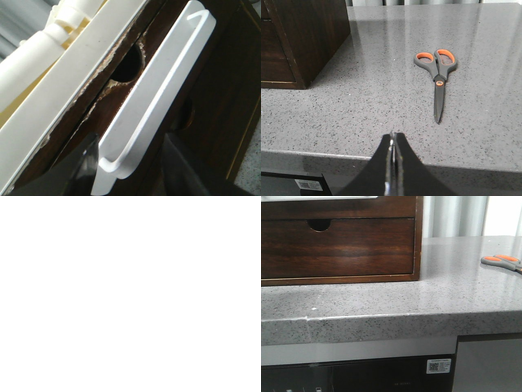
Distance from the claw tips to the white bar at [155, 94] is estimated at 6.9 centimeters.
